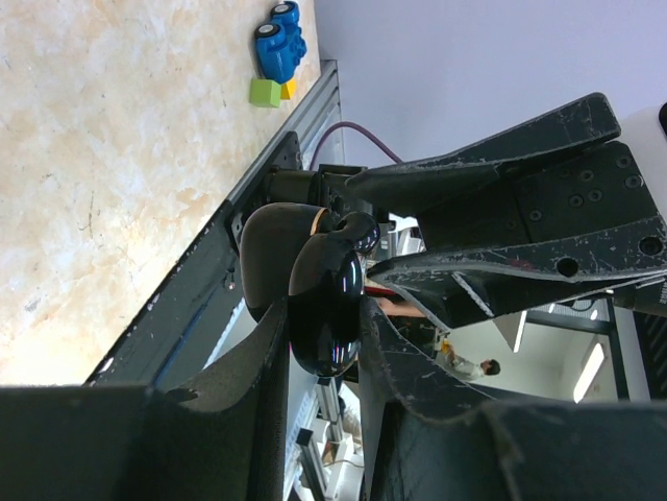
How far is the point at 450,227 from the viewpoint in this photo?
23.3cm

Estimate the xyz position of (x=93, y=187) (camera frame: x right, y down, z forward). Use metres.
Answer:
(-0.163, -0.043, 0.301)

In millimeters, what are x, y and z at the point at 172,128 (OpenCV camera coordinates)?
(-134, -101, 372)

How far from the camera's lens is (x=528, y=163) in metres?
0.201

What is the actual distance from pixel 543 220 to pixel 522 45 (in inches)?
21.43

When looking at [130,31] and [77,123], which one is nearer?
[77,123]

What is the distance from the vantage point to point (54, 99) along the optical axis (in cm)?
26.3

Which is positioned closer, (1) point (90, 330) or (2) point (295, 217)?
(2) point (295, 217)

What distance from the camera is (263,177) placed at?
1.739ft

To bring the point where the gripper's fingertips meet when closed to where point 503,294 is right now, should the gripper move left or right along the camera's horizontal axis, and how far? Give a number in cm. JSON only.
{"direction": "right", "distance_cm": 8.2}

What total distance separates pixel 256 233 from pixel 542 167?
0.139 meters

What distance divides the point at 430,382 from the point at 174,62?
0.365 m

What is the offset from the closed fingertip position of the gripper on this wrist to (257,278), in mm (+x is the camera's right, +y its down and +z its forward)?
(-24, -10, 8)

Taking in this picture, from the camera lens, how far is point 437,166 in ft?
0.601

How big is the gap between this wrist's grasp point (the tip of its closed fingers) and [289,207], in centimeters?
3.7

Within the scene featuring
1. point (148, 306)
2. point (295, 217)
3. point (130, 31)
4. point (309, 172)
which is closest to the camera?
point (295, 217)

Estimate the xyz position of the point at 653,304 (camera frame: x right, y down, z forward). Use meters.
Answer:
(0.177, 0.030, 0.249)

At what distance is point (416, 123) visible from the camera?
30.63 inches

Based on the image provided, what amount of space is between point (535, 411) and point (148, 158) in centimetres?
36.4

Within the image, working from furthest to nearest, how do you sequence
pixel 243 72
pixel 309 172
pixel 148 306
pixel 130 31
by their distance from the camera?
1. pixel 309 172
2. pixel 243 72
3. pixel 148 306
4. pixel 130 31

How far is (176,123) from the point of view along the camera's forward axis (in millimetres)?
377

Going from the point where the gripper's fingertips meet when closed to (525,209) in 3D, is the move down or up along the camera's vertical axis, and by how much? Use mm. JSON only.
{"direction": "up", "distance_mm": 39}

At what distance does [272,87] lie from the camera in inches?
19.17

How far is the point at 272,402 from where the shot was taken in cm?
8.6

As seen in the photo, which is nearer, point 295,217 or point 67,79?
point 295,217

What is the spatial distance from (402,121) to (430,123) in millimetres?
48

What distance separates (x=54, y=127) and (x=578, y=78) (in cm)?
67.6
